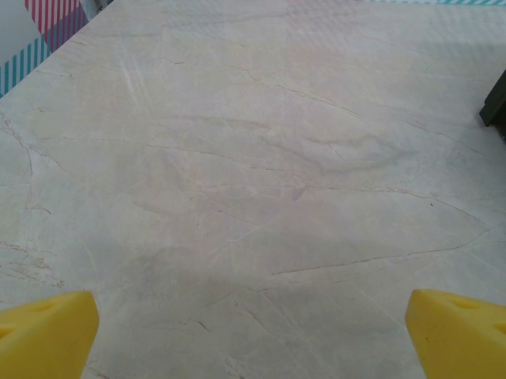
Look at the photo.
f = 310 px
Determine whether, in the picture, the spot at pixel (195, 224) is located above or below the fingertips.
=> above
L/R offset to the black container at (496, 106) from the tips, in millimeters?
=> 160 millimeters right
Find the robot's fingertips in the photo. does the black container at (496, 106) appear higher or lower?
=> higher
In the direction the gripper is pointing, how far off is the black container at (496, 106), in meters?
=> 0.134 meters
